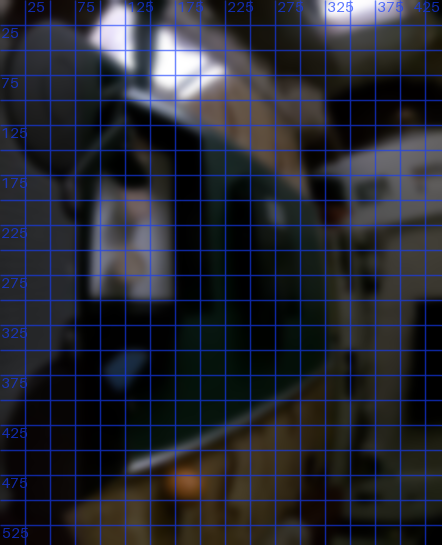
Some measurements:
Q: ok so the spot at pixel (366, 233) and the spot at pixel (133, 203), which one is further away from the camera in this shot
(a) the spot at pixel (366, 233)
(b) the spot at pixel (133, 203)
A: a
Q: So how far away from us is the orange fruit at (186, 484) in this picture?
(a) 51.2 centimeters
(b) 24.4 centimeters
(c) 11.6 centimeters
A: b
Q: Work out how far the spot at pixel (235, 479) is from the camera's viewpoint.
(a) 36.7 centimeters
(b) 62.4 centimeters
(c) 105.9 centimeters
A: a
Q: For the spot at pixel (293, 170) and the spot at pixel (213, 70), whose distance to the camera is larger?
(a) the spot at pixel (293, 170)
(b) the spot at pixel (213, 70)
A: a
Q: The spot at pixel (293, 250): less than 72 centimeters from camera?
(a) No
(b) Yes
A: b
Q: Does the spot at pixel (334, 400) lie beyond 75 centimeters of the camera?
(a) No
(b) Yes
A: b
